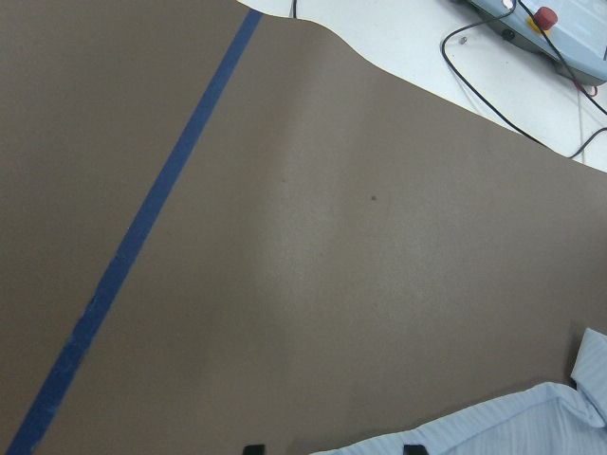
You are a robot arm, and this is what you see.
What's the z-distance of the point at (330, 214) from the camera? Tell me briefly. 10.6 in.
Judging by depth only, is the point at (460, 306) nearer to the viewer than the point at (54, 379)? no
does the point at (27, 180) sit further than 20 in away from the lens no
